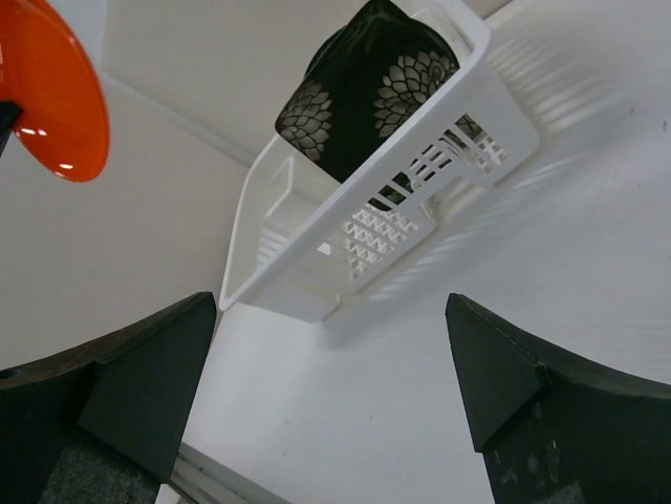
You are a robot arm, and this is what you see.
> How much space is there between your fingertips and the orange plate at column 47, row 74?
About 323 mm straight-line.
